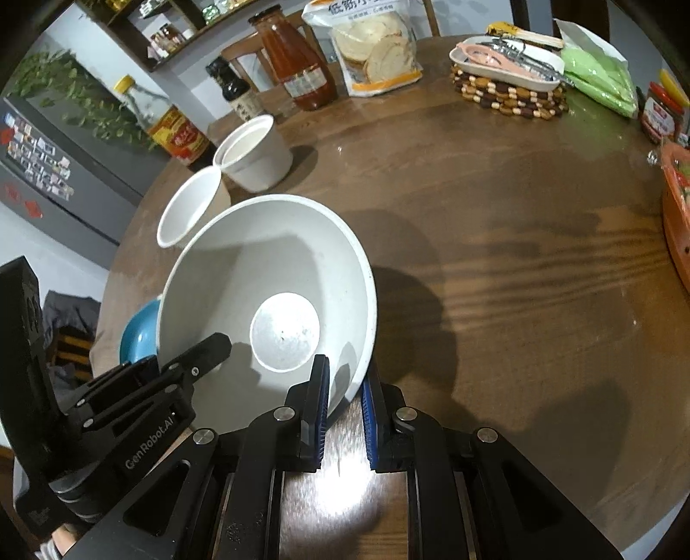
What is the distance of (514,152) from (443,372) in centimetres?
21.4

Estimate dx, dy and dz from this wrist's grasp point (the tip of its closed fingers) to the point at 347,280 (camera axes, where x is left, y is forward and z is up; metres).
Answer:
(-0.001, 0.009, 0.044)

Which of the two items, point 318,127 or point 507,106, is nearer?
point 507,106

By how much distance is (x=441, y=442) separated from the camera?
6.4cm

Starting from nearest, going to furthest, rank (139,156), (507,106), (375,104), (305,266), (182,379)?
(182,379) < (305,266) < (507,106) < (375,104) < (139,156)

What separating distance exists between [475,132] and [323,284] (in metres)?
0.226

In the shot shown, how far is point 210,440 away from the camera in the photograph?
0.064 meters

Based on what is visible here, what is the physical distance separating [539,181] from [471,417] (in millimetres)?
203

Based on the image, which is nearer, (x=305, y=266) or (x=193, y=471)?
(x=193, y=471)

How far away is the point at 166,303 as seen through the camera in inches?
5.89

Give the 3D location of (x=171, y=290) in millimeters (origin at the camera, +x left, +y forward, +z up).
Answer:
(115, 152, 3)

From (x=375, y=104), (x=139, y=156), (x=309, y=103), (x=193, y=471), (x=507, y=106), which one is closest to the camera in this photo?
(x=193, y=471)

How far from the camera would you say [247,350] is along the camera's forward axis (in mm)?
177

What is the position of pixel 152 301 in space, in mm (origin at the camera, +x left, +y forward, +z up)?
(220, 251, -8)

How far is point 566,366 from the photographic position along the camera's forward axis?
0.123m

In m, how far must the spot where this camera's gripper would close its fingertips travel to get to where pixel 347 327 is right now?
0.022

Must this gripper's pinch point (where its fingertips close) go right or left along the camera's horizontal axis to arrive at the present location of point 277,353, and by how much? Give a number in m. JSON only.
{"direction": "left", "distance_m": 0.045}

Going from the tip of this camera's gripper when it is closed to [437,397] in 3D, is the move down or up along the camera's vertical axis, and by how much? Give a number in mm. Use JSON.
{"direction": "down", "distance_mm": 28}

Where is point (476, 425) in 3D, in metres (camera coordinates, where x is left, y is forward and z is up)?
(-0.083, 0.135, -0.081)

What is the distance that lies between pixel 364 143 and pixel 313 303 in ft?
0.655

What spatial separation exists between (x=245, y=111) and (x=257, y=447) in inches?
16.97

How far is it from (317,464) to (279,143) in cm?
29.0

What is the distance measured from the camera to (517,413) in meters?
0.127

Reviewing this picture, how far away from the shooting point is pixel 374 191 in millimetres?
229

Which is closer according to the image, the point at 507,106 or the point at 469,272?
the point at 469,272

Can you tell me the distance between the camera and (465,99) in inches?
9.33

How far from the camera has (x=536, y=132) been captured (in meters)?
0.187
